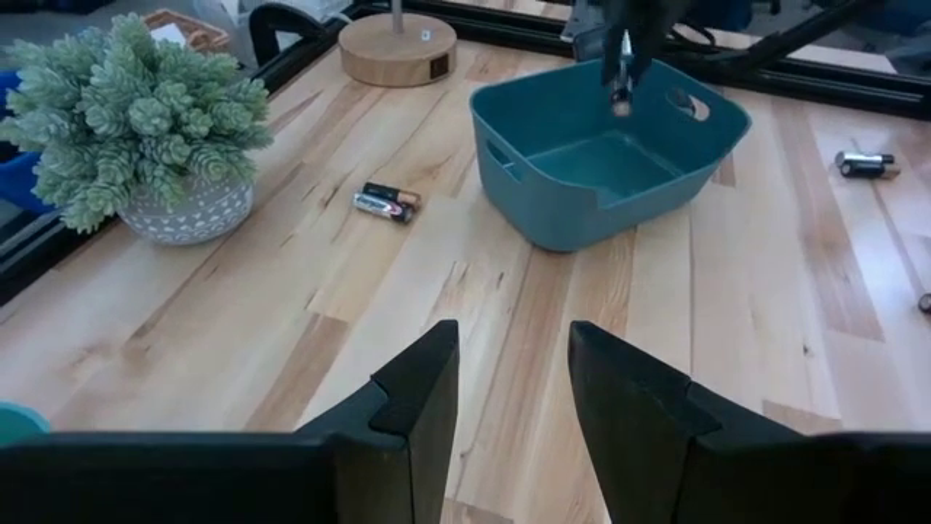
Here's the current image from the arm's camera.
**In the wrist camera image, does the battery seen at (396, 211) need to be moved right or left to be at the larger teal tray seen at (586, 172)?
[A] right
[B] left**
[A] right

**Is the larger teal tray seen at (586, 172) narrower than a width of 10 centimeters?
[A] Yes
[B] No**
[B] No

